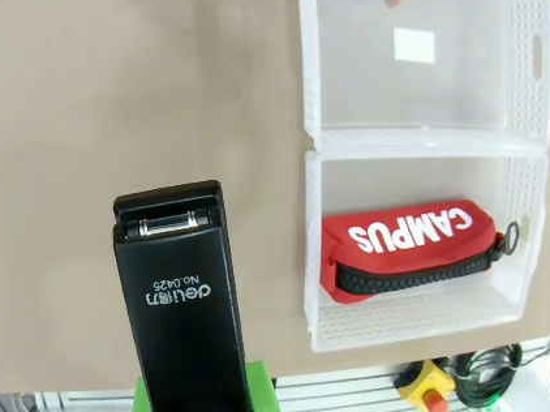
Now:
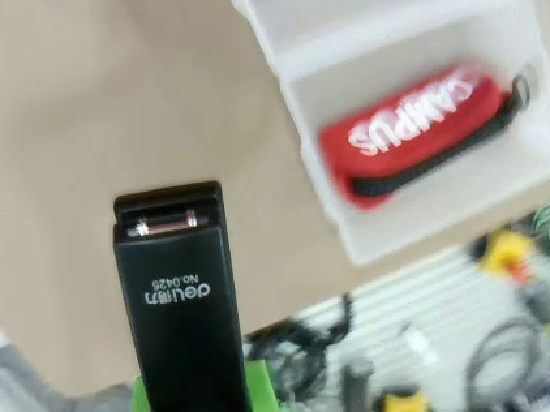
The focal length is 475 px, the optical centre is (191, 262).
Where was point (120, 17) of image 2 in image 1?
[189, 35]
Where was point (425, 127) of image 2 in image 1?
[420, 242]
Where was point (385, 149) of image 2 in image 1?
[379, 250]
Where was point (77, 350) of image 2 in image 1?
[2, 341]
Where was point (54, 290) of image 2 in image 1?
[5, 271]
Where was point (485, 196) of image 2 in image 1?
[447, 322]
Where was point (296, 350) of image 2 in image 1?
out of view
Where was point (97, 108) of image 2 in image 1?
[128, 110]
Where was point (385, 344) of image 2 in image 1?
out of view
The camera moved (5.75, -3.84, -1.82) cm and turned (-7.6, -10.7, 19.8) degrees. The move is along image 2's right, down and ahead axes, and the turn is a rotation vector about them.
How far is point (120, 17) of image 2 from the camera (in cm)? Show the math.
In image 1: (189, 35)
Lens distortion: too large to triangulate
Depth by eye ≈ 41.1 cm
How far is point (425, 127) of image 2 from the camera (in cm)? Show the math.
In image 1: (420, 242)
Lens distortion: too large to triangulate
Depth by eye ≈ 41.7 cm
